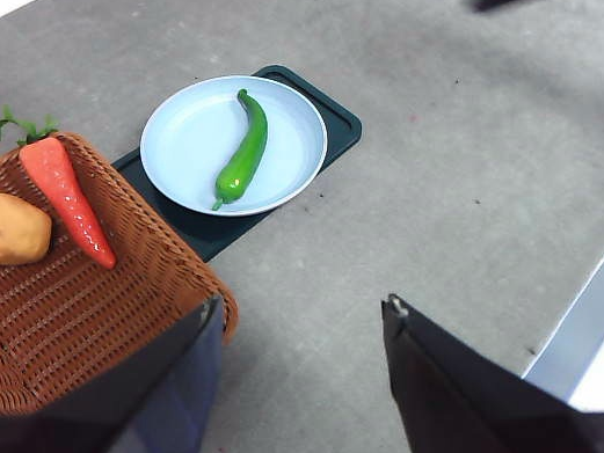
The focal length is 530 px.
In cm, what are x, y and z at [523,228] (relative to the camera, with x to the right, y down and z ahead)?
(22.7, 0.2, 54.1)

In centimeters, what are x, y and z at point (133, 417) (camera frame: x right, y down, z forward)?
(-2.5, 2.8, 8.0)

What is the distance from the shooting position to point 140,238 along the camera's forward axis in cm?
47.6

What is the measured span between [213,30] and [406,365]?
680mm

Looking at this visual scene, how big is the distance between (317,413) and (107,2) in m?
0.624

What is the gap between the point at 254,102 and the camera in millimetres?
610

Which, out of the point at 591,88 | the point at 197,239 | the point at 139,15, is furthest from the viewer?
the point at 139,15

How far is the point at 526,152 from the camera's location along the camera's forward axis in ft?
1.959

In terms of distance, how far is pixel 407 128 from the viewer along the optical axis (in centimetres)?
61.5

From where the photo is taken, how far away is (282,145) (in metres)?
0.595

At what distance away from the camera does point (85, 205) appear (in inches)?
19.37

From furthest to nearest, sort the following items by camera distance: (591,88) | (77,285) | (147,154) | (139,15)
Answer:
1. (139,15)
2. (591,88)
3. (147,154)
4. (77,285)

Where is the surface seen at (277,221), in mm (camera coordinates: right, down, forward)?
(-25, -5, 541)

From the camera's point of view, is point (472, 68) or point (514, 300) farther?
point (472, 68)

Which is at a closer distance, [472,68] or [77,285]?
[77,285]

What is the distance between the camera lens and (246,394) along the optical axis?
1.476ft

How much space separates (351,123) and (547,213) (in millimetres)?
234

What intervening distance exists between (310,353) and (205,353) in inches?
14.41

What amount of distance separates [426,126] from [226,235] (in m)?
0.270

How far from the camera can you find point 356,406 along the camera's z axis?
44.6cm

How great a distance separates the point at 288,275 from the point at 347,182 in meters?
0.130

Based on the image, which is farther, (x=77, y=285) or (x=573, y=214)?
(x=573, y=214)

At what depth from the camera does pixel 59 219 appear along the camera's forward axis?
518 millimetres
